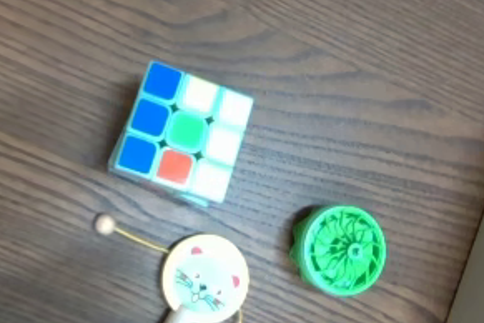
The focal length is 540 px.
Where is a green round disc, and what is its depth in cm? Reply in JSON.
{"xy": [340, 242], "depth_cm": 30.9}
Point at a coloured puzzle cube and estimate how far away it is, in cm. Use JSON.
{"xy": [183, 132], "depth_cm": 26.3}
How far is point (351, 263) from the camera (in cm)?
30.9
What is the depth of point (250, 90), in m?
0.332
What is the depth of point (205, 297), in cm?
30.5
